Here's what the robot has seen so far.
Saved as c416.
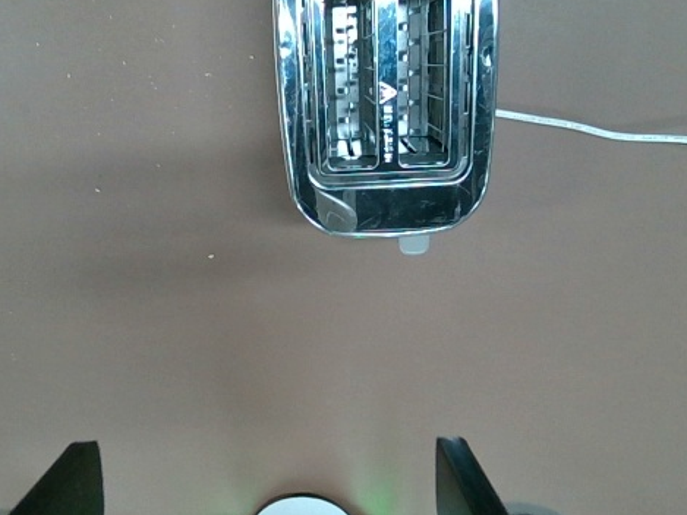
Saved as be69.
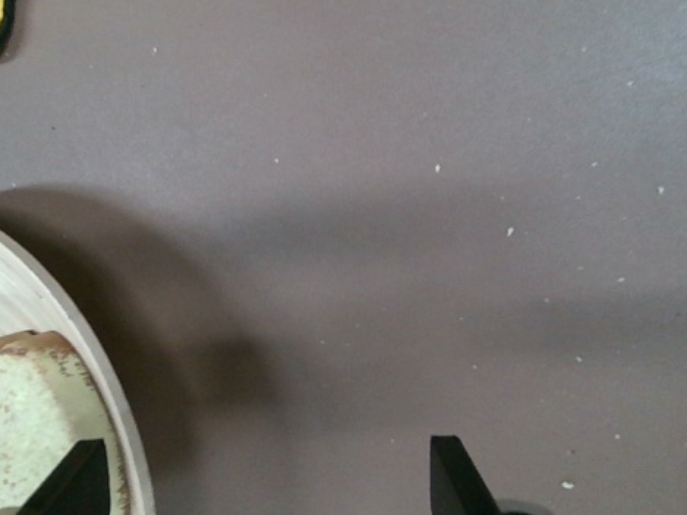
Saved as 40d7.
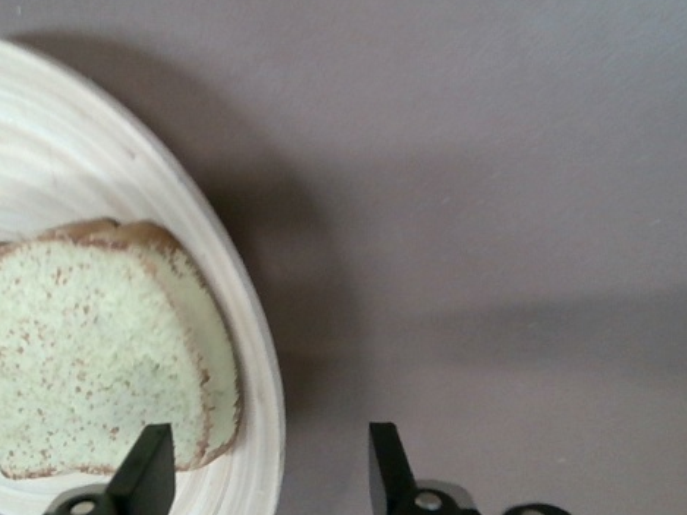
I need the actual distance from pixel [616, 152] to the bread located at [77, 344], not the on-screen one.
Around 20.9 cm.
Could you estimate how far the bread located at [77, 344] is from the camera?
21.0 cm from the camera.
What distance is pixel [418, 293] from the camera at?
Around 23.0 cm.
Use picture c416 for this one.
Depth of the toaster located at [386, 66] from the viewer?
The depth is 39.8 cm.
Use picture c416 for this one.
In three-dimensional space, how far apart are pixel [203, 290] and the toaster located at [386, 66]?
approx 35.1 cm
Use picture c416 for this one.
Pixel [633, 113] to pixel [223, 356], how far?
Best guess: 51.4 cm.
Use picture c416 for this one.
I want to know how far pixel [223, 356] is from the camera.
Somewhere near 66.5 cm.
